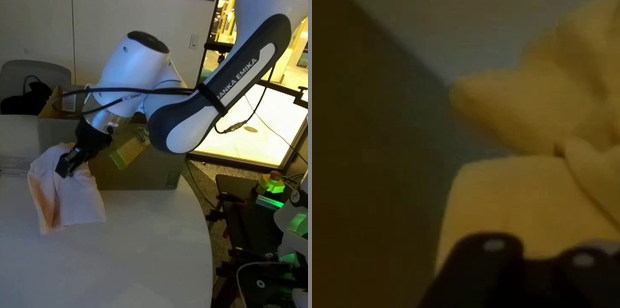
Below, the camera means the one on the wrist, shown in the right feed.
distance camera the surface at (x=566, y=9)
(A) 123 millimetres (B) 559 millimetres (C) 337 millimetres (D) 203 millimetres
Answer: C
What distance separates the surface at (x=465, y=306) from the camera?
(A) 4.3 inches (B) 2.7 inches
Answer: A
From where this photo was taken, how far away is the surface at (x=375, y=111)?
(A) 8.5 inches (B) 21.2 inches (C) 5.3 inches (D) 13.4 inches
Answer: D
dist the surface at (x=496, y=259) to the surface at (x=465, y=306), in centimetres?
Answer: 1.7 centimetres
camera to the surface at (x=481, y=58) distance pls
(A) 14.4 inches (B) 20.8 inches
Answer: A
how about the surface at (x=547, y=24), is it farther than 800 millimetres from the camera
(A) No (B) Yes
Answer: A
